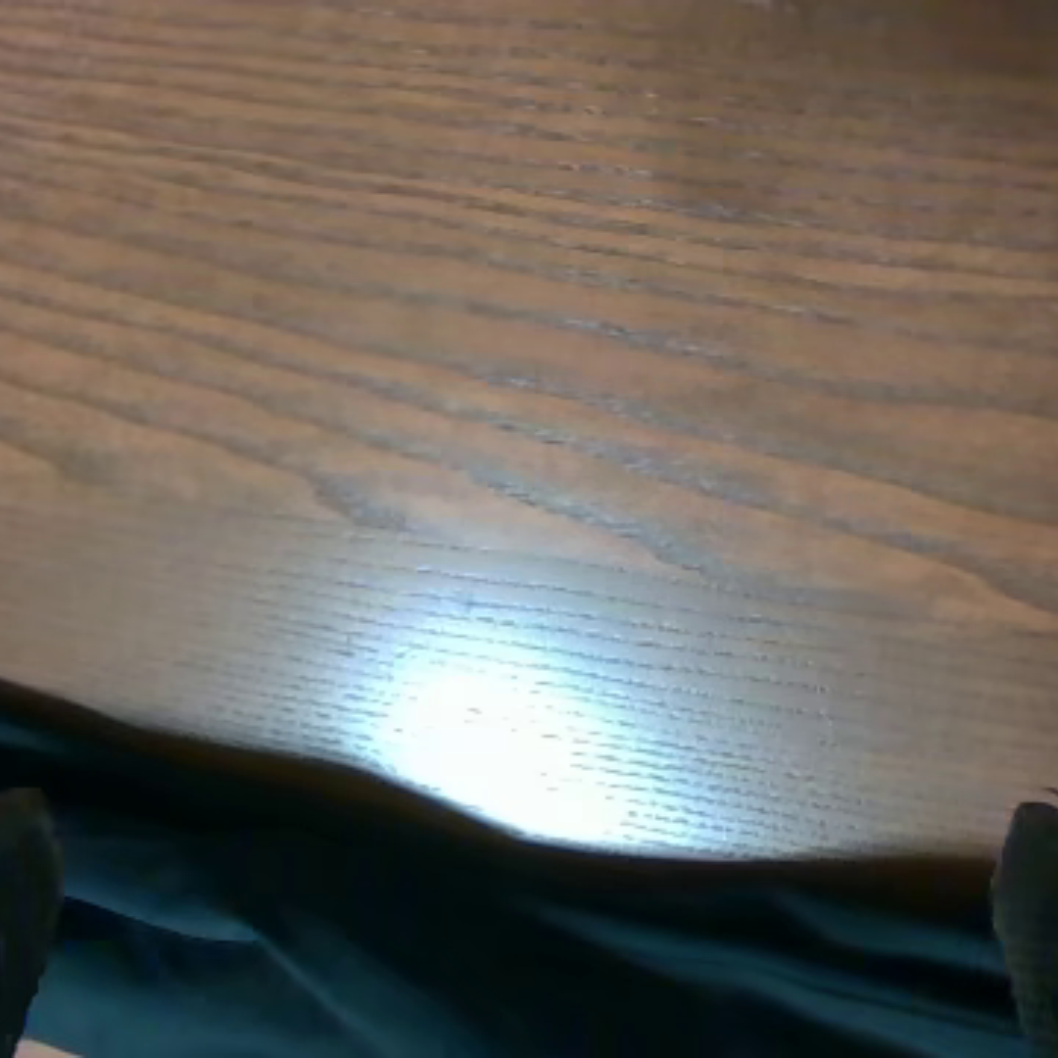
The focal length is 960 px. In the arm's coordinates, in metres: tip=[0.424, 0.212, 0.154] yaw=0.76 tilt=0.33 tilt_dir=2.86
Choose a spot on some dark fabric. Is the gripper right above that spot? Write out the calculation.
Dark fabric: pixel (289, 924)
Going straight down, the gripper lands at: (635, 570)
Gap right in the picture ≈ -0.096 m
Gap up in the picture ≈ -0.104 m
Picture right, in the arm's axes = (cos(yaw), sin(yaw)) = (cos(0.76), sin(0.76)) = (0.725, 0.689)
Picture up, in the arm's axes = (-sin(yaw), cos(yaw)) = (-0.689, 0.725)
Move = gap right × picture right + gap up × picture up = -0.096 × (0.725, 0.689) + (-0.104) × (-0.689, 0.725) = (0.002, -0.142) m
New position = tip + move = (0.424, 0.212) + (0.002, -0.142) = (0.426, 0.070) m
Distance to move = √(0.002² + (-0.142)²) = 0.142 m
Lined up (within 0.02 m)? 0.142 ≥ 0.02, so no
